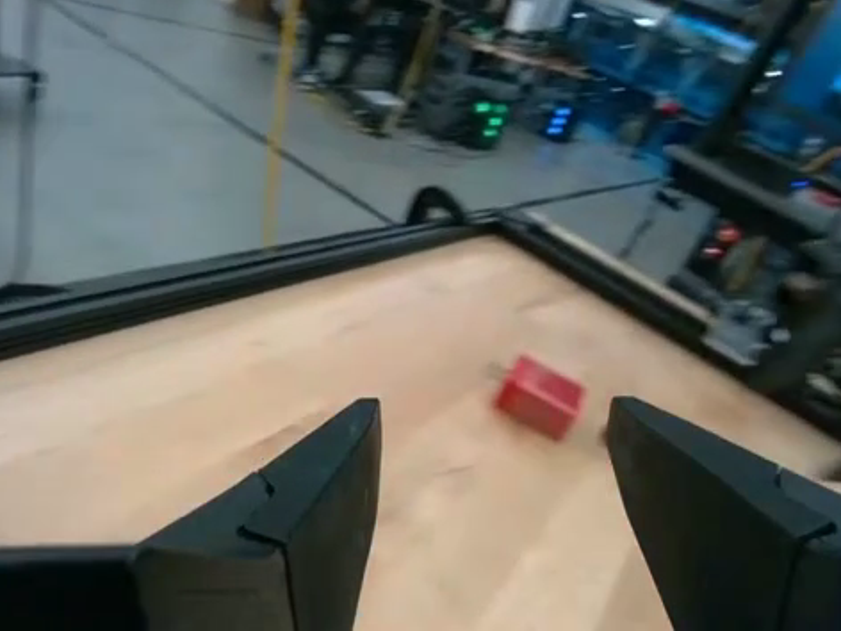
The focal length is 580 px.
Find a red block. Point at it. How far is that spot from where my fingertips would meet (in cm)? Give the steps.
Where the fingertips would meet: at (492, 417), depth ≈ 11.0 cm
Red block: at (538, 396), depth ≈ 39.7 cm
Ahead = object depth - fingertip depth = 39.7 - 11.0 = 28.7 cm
Right of the fingertips ≈ 5.8 cm
Down from the fingertips ≈ 3.6 cm
Distance = √(ahead² + right² + down²) = √(28.7² + 5.8² + 3.6²) = 29.5 cm
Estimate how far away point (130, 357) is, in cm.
32.0
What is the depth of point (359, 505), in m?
0.088
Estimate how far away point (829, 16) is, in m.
0.844
